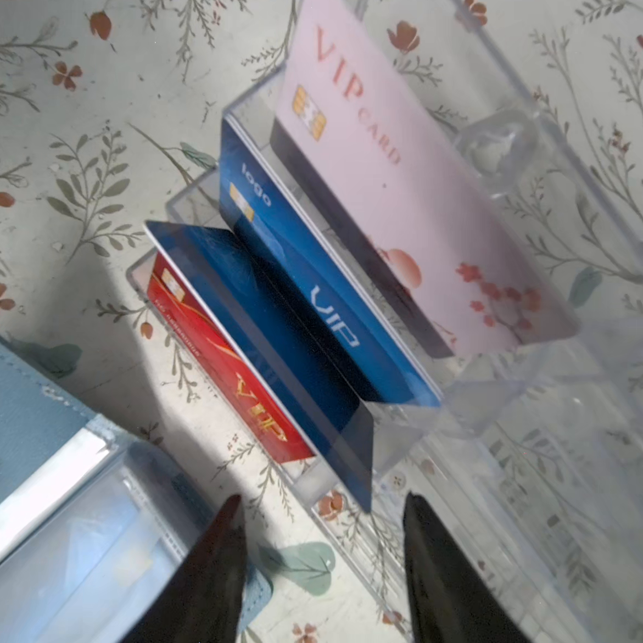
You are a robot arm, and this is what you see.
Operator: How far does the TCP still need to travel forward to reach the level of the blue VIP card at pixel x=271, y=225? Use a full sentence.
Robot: Ignoring sideways offset, the blue VIP card at pixel x=271, y=225 is ahead of the fingertips along the approach axis by 4.2 cm.
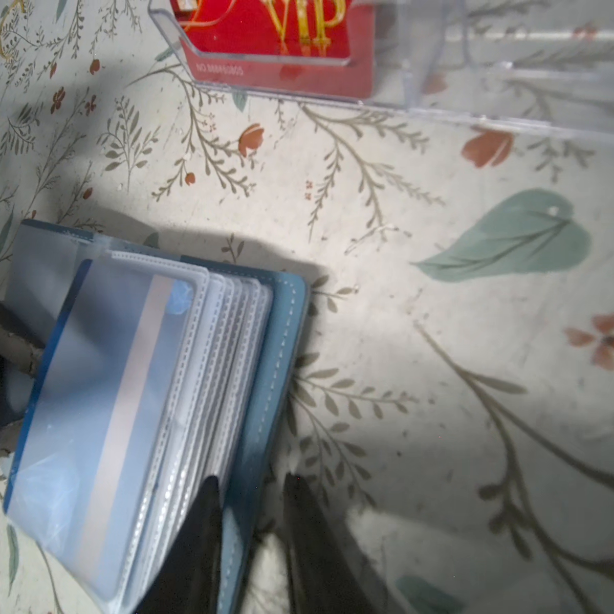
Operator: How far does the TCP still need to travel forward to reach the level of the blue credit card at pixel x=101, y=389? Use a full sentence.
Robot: Ignoring sideways offset, the blue credit card at pixel x=101, y=389 is ahead of the fingertips along the approach axis by 2.3 cm.
